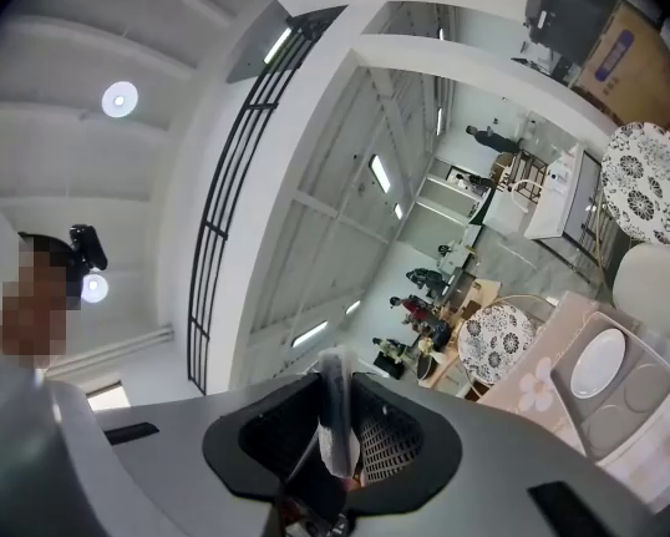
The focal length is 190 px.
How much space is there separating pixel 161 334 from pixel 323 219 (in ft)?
12.79

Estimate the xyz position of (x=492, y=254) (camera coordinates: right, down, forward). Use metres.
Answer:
(3.564, -0.372, 3.564)

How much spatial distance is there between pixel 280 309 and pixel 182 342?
2.15 meters

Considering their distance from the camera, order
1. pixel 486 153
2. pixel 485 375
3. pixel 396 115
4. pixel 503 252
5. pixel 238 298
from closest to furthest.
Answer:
1. pixel 485 375
2. pixel 238 298
3. pixel 396 115
4. pixel 503 252
5. pixel 486 153

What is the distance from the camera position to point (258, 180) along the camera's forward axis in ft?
4.87

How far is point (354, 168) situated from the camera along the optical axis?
261.8 cm

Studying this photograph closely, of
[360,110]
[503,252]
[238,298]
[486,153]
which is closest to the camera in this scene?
[238,298]

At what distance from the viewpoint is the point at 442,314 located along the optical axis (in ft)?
6.20

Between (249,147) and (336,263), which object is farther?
(336,263)

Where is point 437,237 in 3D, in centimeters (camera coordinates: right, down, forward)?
(309.5, -97.6, 529.2)

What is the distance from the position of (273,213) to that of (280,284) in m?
1.23

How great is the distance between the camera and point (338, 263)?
378.5 cm

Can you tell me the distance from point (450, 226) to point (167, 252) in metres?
6.88

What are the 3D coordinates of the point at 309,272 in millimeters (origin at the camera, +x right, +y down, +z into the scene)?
(-410, 58, 3003)

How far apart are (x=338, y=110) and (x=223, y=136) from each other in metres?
1.52

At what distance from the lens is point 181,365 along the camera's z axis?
2853mm

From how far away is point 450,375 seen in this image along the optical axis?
2.01 meters

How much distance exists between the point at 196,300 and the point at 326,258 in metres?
2.18

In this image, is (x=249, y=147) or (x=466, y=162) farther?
(x=466, y=162)

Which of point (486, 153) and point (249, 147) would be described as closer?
point (249, 147)

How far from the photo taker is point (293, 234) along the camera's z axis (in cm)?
221.8

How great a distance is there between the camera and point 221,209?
1.96m

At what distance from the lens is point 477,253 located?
15.170 feet
